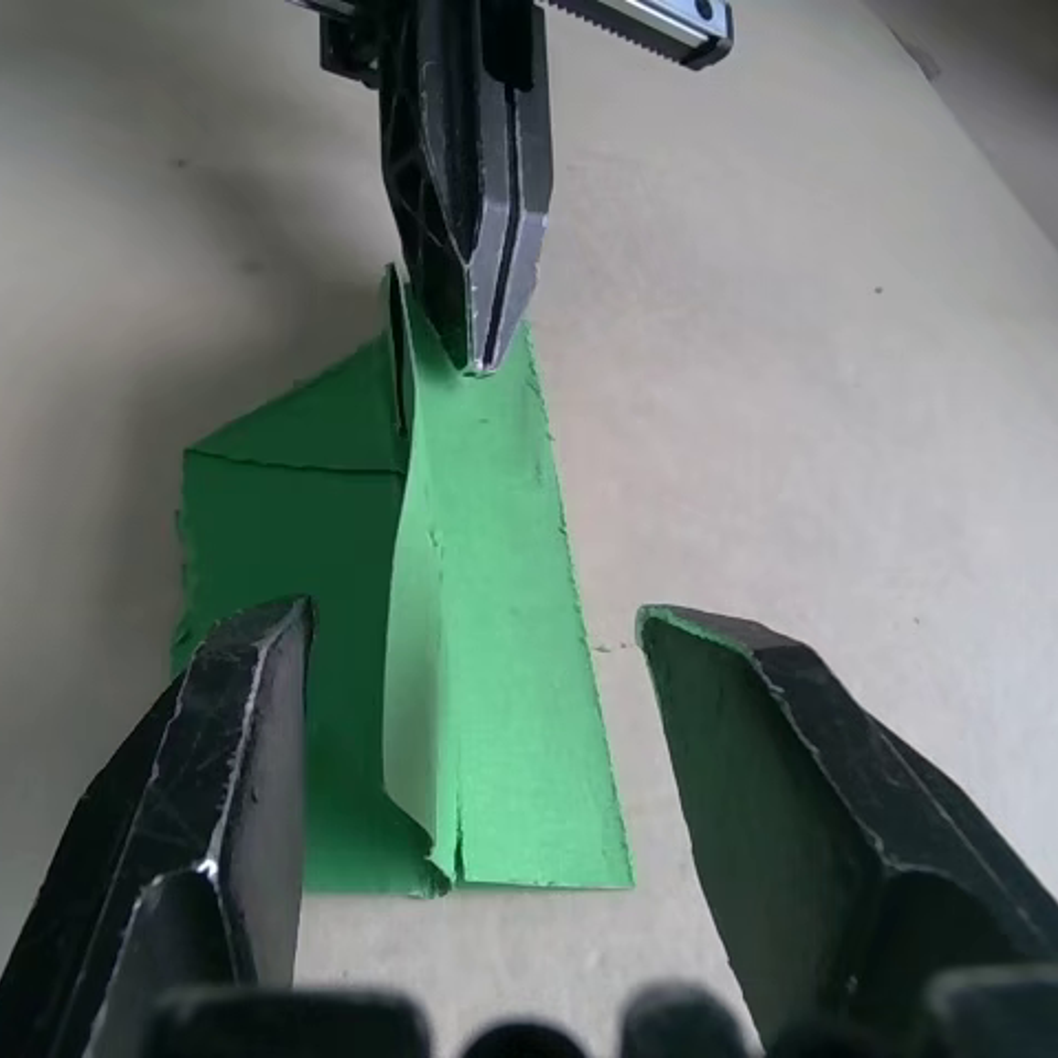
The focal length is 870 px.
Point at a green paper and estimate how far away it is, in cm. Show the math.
Pixel: (452, 461)
Endpoints: (329, 371), (427, 893)
Apparent size = sqrt((427 - 329)^2 + (893 - 371)^2) = 531 px
True size ≈ 9.1 cm
Distance from the camera = focal length * true size / apparent size = 870 * 9.1 / 531 = 14.9 cm
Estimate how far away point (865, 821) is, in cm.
6.2
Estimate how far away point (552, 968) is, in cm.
12.4
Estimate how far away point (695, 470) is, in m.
0.190
